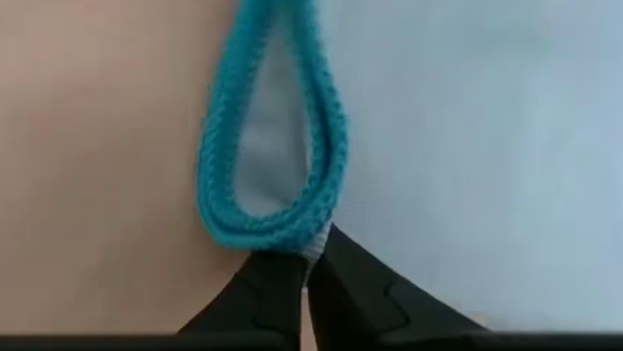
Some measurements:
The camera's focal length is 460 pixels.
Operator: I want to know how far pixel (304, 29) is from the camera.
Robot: 103 millimetres
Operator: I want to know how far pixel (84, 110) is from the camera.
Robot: 85 millimetres
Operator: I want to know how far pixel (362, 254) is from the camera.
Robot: 86 millimetres
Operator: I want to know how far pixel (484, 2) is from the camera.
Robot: 132 millimetres
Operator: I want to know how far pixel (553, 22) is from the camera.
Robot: 144 millimetres
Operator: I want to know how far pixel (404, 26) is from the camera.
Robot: 120 millimetres
